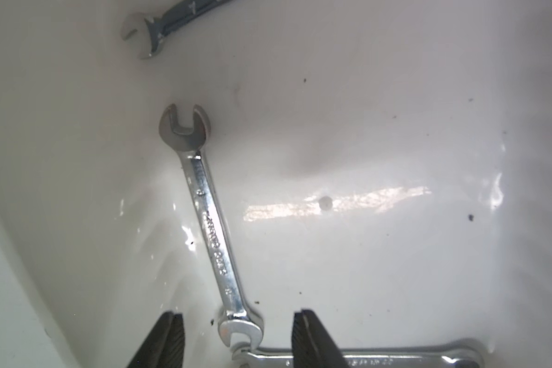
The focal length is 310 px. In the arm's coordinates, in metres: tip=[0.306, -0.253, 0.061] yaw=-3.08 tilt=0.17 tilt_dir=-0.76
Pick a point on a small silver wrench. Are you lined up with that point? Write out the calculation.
Small silver wrench: pixel (460, 360)
Going straight down, the gripper lands at: (253, 226)
Error right in the picture ≈ 0.100 m
Error up in the picture ≈ -0.061 m
Picture right, in the arm's axes = (cos(yaw), sin(yaw)) = (cos(-3.08), sin(-3.08)) = (-0.998, -0.062)
Picture up, in the arm's axes = (-sin(yaw), cos(yaw)) = (0.062, -0.998)
Move = error right * picture right + error up * picture up = 0.100 * (-0.998, -0.062) + (-0.061) * (0.062, -0.998) = (-0.104, 0.055) m
Goal = tip + move = (0.306, -0.253) + (-0.104, 0.055) = (0.202, -0.198) m
Length of the move = sqrt((-0.104)^2 + 0.055^2) = 0.118 m
Lined up (within 0.02 m)? 0.118 >= 0.02, so no
